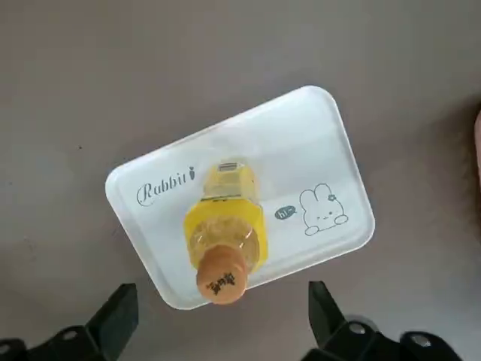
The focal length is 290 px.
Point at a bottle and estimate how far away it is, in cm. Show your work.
Location: (224, 227)
Endpoints: (186, 240), (264, 226)
Size in pixels = √((264 - 186)² + (240 - 226)²) = 79 px
Real size ≈ 5.6 cm
Depth = focal length · real size / size in pixels = 290 · 5.6 / 79 = 20.6 cm
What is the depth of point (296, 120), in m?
0.354
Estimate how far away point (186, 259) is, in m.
0.400
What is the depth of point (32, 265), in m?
0.408
